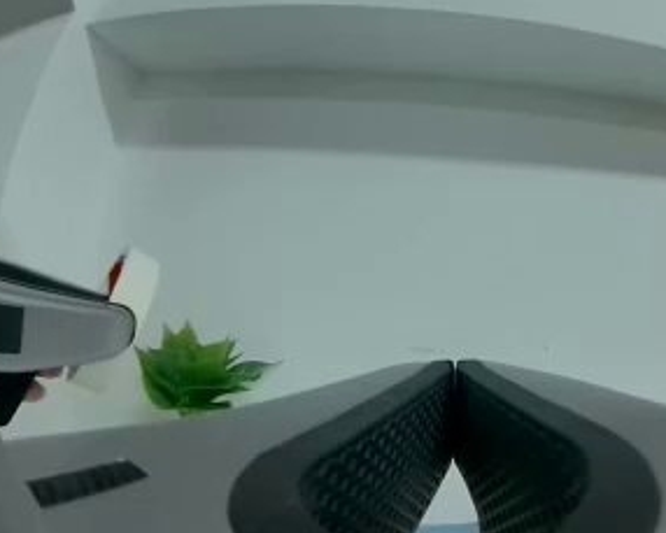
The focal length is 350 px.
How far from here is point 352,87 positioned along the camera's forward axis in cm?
53.8

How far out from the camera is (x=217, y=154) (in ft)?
1.910

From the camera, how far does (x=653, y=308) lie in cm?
40.7

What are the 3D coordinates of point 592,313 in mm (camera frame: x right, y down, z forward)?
(370, 88, 433)

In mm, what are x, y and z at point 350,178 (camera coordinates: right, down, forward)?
(23, -131, 528)

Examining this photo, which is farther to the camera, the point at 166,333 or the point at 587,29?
the point at 166,333

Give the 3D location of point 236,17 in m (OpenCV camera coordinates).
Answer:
(-0.162, -0.339, 0.446)

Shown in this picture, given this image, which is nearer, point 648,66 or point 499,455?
point 499,455

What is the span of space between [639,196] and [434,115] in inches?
14.79

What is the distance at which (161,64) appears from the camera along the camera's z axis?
0.601 metres

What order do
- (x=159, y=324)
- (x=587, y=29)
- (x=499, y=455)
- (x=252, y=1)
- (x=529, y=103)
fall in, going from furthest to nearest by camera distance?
(x=159, y=324), (x=529, y=103), (x=252, y=1), (x=587, y=29), (x=499, y=455)

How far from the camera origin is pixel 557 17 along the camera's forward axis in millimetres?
314

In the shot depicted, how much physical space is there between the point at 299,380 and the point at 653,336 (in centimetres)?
53.9

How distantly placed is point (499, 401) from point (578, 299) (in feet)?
1.540

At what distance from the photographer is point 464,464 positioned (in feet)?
0.353

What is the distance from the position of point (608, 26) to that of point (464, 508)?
0.722m

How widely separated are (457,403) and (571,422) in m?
0.043

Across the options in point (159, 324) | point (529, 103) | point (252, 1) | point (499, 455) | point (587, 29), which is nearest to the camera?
point (499, 455)

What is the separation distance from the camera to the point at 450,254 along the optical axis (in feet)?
1.598

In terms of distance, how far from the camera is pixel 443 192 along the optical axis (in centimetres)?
49.5

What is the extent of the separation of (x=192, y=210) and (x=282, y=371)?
0.281m

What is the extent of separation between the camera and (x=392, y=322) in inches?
19.69

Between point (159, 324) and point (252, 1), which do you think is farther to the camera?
point (159, 324)
